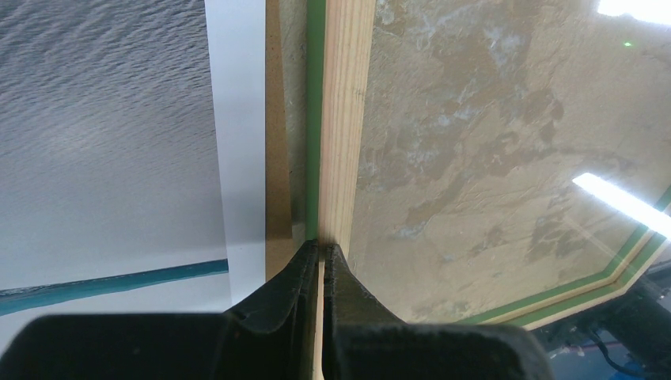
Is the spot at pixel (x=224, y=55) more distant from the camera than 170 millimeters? No
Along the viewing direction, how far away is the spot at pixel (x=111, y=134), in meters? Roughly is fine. Approximately 0.10 meters
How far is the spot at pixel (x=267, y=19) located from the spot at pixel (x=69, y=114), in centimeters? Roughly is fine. Approximately 6 centimeters
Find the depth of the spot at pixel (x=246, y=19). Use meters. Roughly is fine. Approximately 0.10 meters
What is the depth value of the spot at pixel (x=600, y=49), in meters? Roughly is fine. Approximately 0.16 meters
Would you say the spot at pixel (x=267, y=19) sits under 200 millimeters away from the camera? Yes
